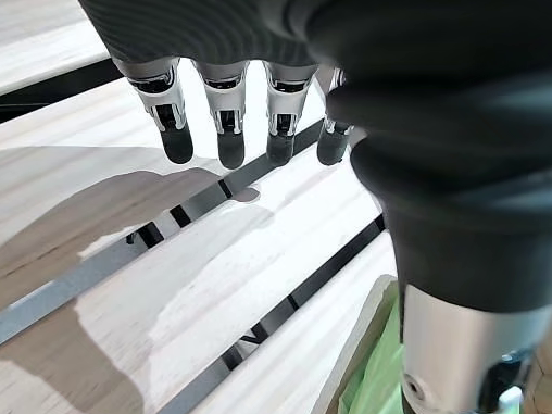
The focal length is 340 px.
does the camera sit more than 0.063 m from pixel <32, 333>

yes

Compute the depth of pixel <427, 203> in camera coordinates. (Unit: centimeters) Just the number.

5.6

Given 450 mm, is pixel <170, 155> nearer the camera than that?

yes

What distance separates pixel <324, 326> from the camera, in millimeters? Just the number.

219

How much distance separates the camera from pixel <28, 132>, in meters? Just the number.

0.165

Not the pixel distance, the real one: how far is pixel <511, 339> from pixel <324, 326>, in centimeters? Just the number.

16.6

